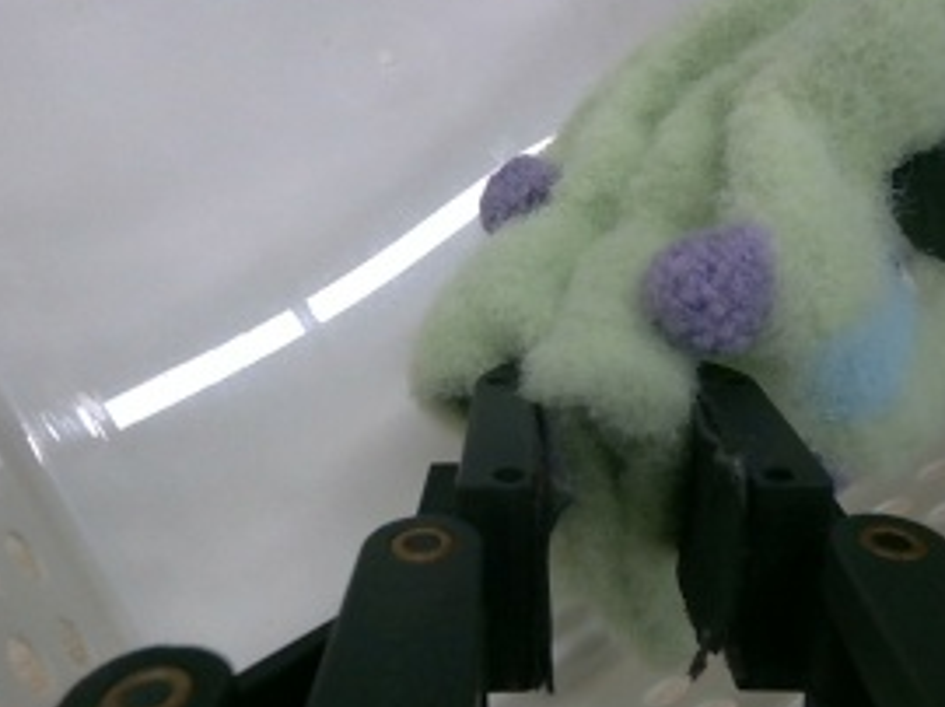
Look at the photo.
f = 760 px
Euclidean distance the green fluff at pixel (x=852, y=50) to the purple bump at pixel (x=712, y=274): 1.3 inches
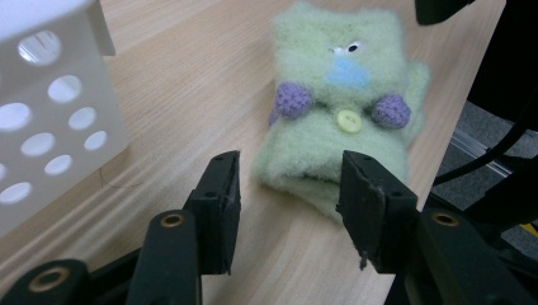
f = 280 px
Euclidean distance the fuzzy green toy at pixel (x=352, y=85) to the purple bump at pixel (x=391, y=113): 0.8 inches
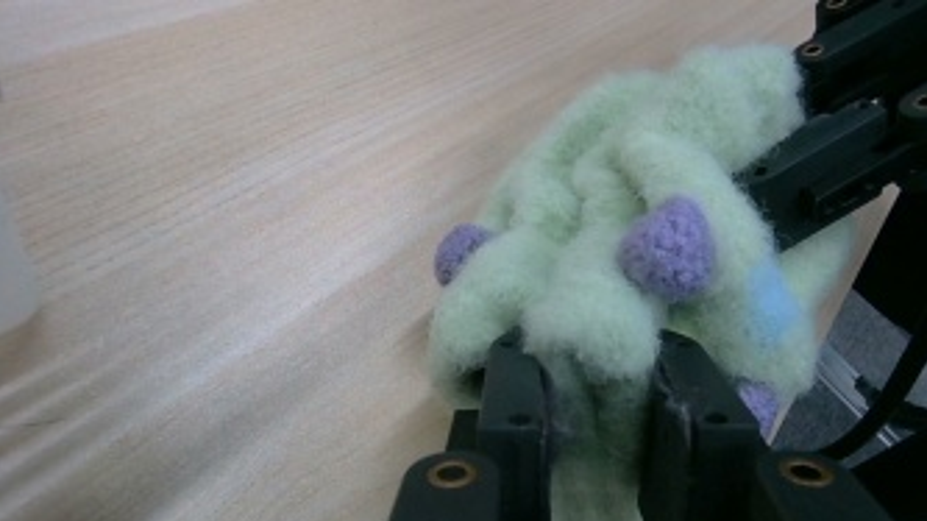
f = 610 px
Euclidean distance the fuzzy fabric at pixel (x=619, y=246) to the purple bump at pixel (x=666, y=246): 0.3 inches
